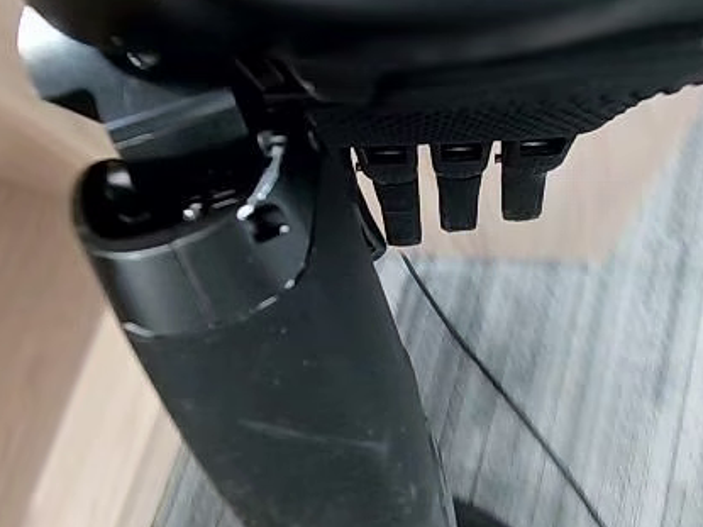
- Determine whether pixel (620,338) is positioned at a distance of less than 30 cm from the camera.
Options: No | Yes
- No
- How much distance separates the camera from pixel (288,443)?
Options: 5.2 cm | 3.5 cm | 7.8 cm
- 7.8 cm
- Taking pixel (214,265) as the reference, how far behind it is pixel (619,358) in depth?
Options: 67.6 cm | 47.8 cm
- 47.8 cm
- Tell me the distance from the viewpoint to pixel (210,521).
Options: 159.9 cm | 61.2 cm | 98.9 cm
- 61.2 cm
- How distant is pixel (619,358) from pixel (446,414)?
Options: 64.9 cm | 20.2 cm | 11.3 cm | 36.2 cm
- 20.2 cm
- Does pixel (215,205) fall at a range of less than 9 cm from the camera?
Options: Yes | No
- Yes
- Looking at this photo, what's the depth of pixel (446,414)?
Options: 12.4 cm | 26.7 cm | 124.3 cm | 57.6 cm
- 57.6 cm
